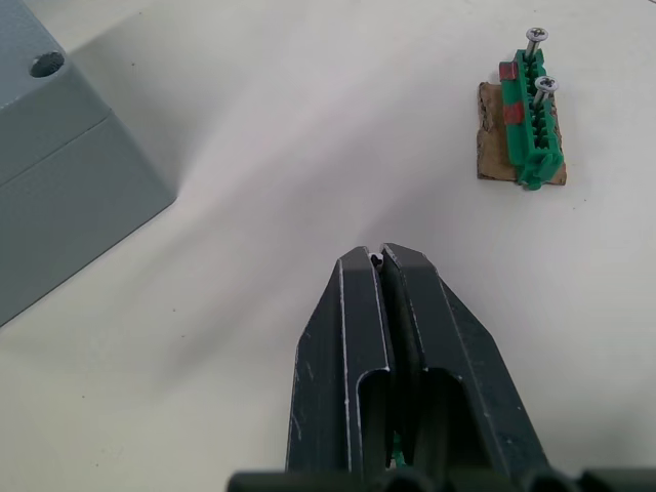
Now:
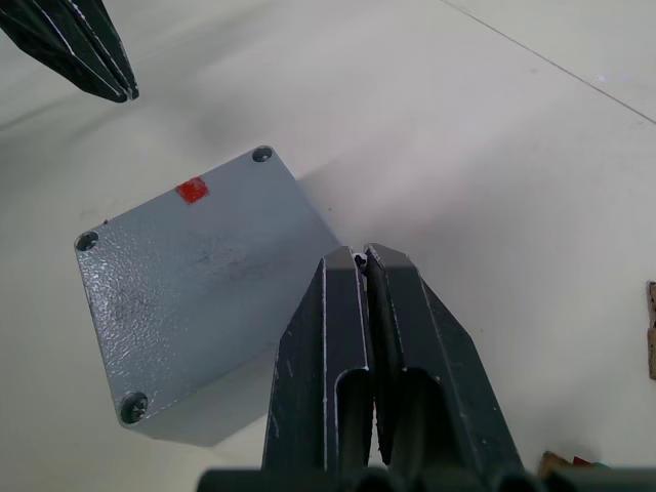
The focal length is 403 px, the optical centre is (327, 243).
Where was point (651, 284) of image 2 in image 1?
[480, 85]
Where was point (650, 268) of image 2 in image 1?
[479, 72]
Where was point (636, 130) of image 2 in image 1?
out of view
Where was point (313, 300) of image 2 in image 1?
on the gripper
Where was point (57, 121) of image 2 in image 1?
out of view
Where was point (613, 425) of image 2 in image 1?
[434, 226]
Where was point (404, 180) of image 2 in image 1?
[219, 15]
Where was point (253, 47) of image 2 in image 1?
out of view
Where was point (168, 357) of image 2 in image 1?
out of view
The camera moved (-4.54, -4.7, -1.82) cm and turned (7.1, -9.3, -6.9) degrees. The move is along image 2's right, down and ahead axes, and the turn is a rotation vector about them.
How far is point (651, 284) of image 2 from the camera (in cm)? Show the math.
In image 1: (480, 85)
Lens distortion: too large to triangulate
Depth ≈ 15.8 cm
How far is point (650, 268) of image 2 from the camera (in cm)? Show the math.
In image 1: (479, 72)
Lens distortion: too large to triangulate
Depth ≈ 16.1 cm
